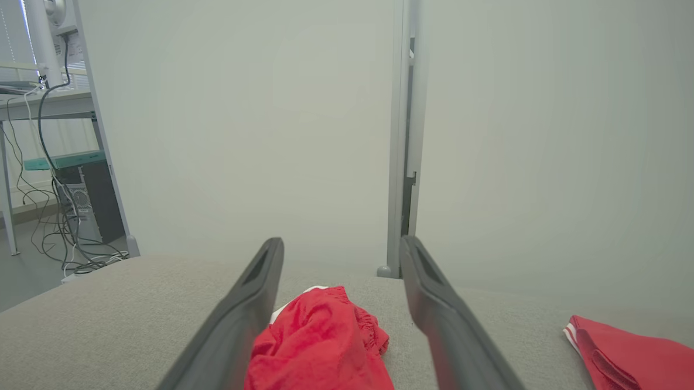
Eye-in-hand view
Query: Nearer to camera: the spot at pixel (306, 351), or the spot at pixel (222, 3)?
Result: The spot at pixel (306, 351).
Query: What distance is the spot at pixel (284, 147) from the camera at (inches)?
Result: 31.1 in.
Query: Given the spot at pixel (81, 322) and the spot at pixel (386, 67), return the one farther from the camera.
Result: The spot at pixel (386, 67).
Query: the depth at the spot at pixel (606, 246) (inches)?
Result: 24.8 in.
Query: How far away from the viewer does the spot at pixel (390, 75) sit (inches)?
Result: 26.7 in.
